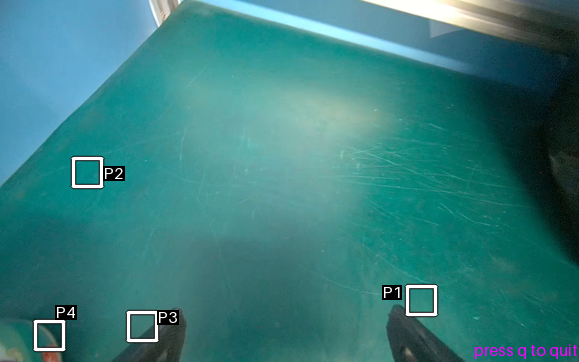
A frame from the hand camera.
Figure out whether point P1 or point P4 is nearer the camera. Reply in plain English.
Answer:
Looking at point P4 and point P1, what sits nearer the lens is point P4.
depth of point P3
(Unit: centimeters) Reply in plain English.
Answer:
The z-distance from the camera to point P3 is 13.2 cm.
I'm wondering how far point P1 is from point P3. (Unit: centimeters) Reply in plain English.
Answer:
Point P3 and point P1 sit about 20.4 cm from each other.
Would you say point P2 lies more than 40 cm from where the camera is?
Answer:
no
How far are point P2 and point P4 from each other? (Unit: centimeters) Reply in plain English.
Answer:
The Euclidean distance from point P2 to point P4 measures 11.5 cm.
